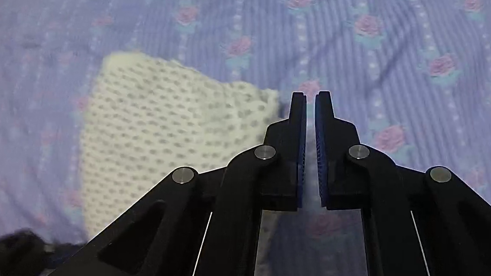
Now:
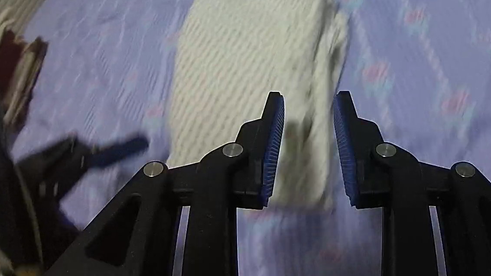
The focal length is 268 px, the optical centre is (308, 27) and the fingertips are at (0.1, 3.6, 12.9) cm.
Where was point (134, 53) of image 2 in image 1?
[48, 105]
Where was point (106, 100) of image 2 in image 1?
[28, 156]
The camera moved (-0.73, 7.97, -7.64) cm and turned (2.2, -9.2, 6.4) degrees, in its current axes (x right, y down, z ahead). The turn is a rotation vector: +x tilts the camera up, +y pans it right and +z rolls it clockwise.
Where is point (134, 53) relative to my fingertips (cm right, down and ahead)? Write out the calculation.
In image 1: (48, 105)
Lens distortion: too large to triangulate
Depth by eye ≈ 26.2 cm
Right of the camera ≈ -20.2 cm
Down from the camera ≈ 3.0 cm
Offset = (right, down, depth) - fingertips = (-20.2, 3.0, 26.2) - (0.1, 3.6, 12.9) = (-20.3, -0.6, 13.3) cm
Between the fingers? no
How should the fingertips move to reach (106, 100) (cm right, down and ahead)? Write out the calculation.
In image 1: (28, 156)
Lens distortion: too large to triangulate
Depth by eye ≈ 22.8 cm
Right of the camera ≈ -22.7 cm
Down from the camera ≈ 8.1 cm
Offset = (right, down, depth) - fingertips = (-22.7, 8.1, 22.8) - (0.1, 3.6, 12.9) = (-22.8, 4.5, 9.9) cm
Between the fingers? no
